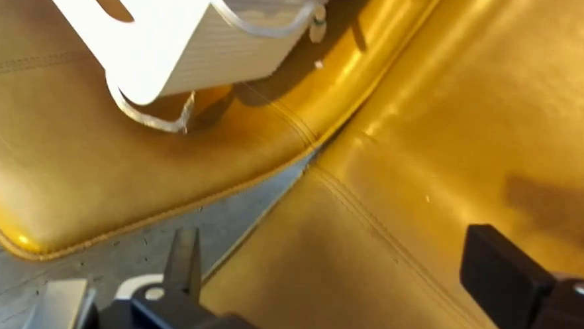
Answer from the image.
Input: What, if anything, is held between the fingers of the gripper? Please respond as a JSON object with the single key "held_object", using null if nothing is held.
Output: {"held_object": null}
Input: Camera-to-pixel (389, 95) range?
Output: Its depth is about 42.3 centimetres.
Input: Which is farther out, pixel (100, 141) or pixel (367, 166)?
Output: I'd go with pixel (367, 166).
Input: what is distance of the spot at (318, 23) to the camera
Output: It's roughly 40.9 centimetres from the lens.
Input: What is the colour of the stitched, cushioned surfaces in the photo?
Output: Golden yellow-brown
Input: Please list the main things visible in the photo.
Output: White container with cord, golden-brown cushions, grey surface, black gripper fingers
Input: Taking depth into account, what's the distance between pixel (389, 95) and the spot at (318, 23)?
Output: Roughly 8.4 centimetres.
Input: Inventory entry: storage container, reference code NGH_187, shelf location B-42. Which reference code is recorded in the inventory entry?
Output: NGH_187
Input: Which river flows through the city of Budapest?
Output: The Danube
